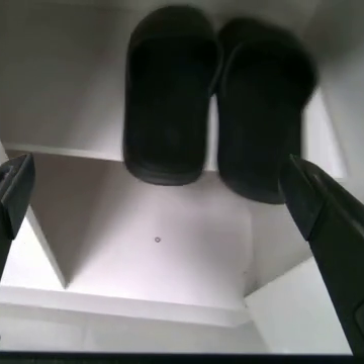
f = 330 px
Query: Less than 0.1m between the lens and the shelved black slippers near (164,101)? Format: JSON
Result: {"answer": false}
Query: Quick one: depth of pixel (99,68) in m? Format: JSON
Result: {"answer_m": 0.329}
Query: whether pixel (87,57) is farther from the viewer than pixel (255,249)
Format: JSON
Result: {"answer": false}
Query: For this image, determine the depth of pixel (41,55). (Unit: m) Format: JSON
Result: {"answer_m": 0.323}
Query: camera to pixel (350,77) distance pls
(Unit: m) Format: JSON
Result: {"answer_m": 0.334}
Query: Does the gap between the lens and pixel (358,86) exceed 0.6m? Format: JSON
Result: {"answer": false}
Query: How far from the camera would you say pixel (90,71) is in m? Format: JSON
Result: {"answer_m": 0.324}
